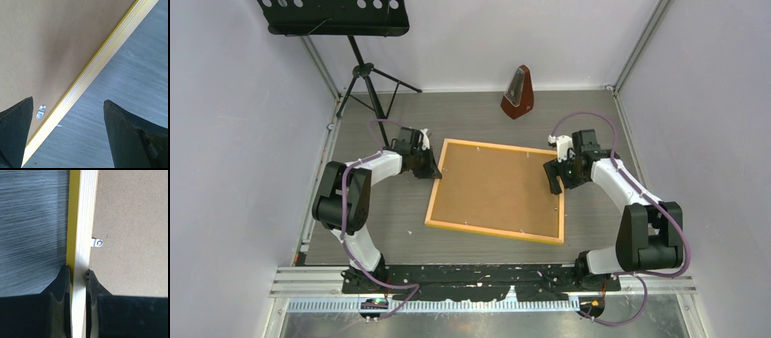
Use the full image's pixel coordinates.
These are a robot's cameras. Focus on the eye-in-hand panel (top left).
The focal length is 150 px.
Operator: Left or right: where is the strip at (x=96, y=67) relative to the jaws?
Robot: To line up with the strip at (x=96, y=67), the gripper must shift right.
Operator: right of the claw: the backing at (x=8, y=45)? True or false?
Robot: false
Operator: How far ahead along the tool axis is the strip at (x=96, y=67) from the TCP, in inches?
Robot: Along the tool axis, the strip at (x=96, y=67) sits beyond the tool tip by 2 in.
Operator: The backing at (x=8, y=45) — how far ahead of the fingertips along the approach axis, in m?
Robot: The along-axis distance from the fingertips to the backing at (x=8, y=45) works out to 0.07 m.
